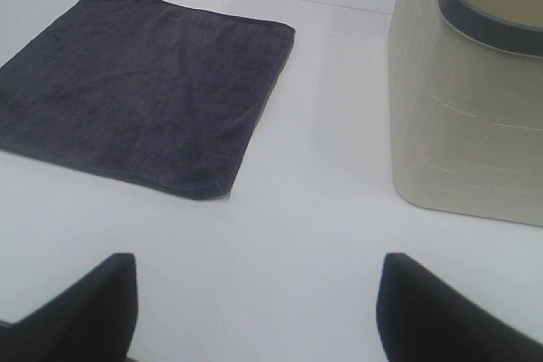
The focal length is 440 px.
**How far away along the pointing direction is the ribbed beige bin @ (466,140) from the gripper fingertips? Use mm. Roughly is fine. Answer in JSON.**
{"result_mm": 235}

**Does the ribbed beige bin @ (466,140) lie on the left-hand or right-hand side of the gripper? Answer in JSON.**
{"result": "right"}

